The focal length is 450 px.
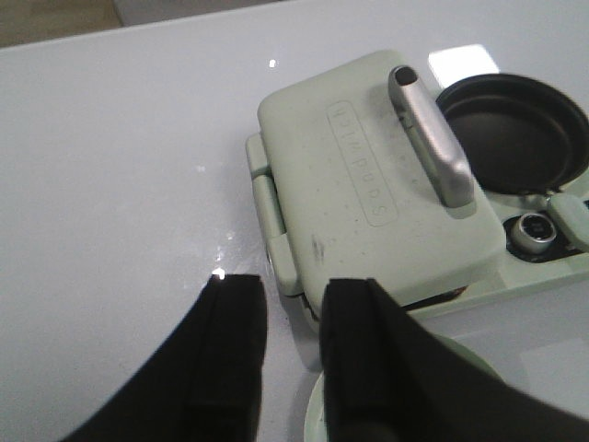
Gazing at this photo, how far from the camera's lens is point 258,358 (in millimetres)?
87

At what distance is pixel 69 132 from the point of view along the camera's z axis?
0.62 metres

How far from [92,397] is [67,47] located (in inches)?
22.22

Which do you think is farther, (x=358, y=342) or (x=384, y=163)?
(x=384, y=163)

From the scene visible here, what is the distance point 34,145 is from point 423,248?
524 mm

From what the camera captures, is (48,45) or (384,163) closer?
(384,163)

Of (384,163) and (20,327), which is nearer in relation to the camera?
(384,163)

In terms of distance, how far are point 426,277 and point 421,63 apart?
0.44 meters

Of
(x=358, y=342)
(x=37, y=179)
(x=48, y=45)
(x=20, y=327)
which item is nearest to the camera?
(x=358, y=342)

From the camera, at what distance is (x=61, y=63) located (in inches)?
27.88

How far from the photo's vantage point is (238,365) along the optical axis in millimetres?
81

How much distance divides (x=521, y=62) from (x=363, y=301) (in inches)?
27.31

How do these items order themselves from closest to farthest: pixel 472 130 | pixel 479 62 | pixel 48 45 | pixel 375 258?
pixel 375 258, pixel 472 130, pixel 479 62, pixel 48 45

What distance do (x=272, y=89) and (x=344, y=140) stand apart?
0.858 feet

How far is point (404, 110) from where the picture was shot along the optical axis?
1.399ft

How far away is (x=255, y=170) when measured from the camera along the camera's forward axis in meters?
0.46

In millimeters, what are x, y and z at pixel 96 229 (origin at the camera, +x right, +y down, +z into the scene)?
(-228, 33, 519)

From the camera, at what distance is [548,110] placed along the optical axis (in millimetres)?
514

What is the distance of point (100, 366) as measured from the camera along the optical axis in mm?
426

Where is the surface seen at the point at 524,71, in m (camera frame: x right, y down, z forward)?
(0.333, -0.188, 0.662)

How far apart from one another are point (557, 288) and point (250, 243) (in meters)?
0.32

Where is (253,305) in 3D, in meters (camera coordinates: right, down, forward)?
(-0.009, 0.023, 0.100)

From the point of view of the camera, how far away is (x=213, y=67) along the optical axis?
27.21 inches
